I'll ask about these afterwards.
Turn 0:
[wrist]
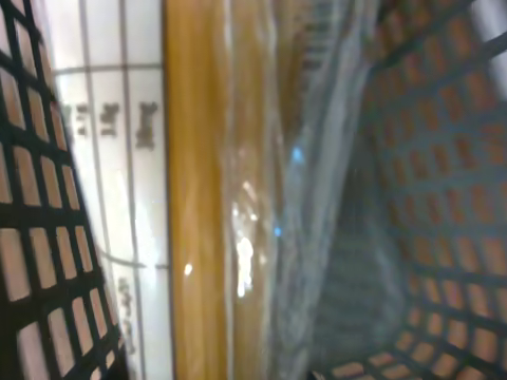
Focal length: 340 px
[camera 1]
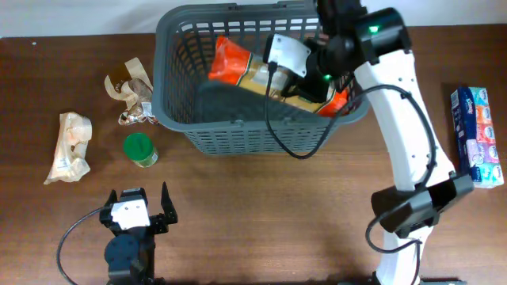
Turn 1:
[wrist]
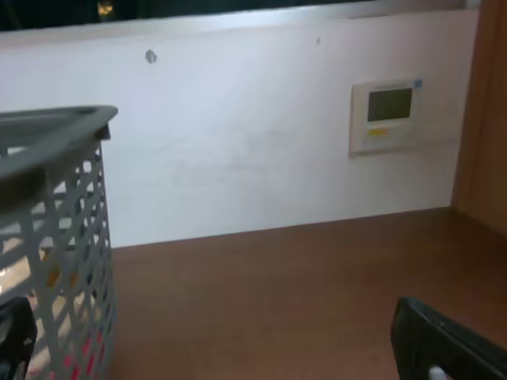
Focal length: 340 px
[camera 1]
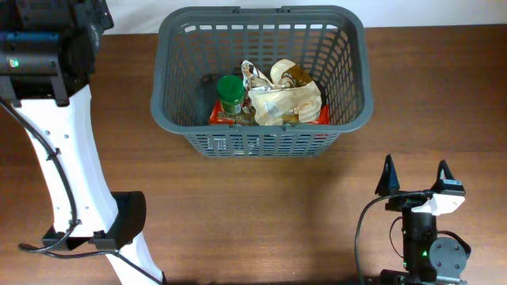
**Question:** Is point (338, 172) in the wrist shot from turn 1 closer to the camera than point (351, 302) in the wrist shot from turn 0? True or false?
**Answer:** False

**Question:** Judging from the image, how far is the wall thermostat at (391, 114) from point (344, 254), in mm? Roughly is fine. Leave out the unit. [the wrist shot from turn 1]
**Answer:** 269

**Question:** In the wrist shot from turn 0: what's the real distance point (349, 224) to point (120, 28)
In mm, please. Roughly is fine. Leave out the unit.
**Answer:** 270

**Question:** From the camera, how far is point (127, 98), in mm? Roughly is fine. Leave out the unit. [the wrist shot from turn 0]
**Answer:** 61

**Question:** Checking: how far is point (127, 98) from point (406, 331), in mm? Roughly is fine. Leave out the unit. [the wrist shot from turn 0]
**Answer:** 312

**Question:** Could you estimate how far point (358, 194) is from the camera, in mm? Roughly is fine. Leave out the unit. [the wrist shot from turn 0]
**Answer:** 303

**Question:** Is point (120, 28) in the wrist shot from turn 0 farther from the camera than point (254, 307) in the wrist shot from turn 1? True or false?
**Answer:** False

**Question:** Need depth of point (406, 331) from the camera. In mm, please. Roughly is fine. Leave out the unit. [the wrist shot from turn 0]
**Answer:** 299

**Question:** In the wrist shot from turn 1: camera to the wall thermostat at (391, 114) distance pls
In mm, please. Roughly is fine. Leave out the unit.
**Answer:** 651

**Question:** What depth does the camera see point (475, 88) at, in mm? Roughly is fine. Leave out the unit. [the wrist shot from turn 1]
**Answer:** 660

